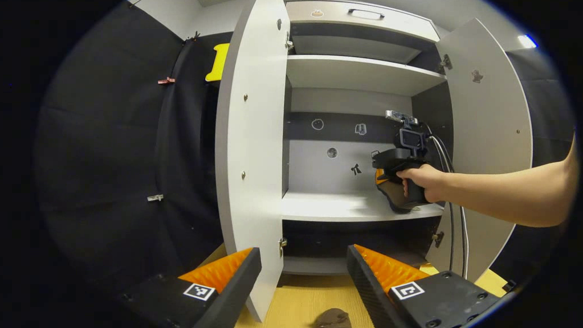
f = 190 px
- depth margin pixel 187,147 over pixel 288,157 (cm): 20.1
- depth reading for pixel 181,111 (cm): 84.8
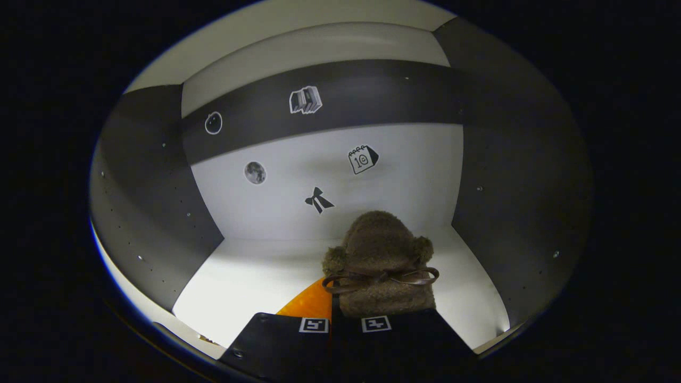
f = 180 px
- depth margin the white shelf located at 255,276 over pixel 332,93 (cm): 3.4
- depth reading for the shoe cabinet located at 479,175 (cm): 18.2
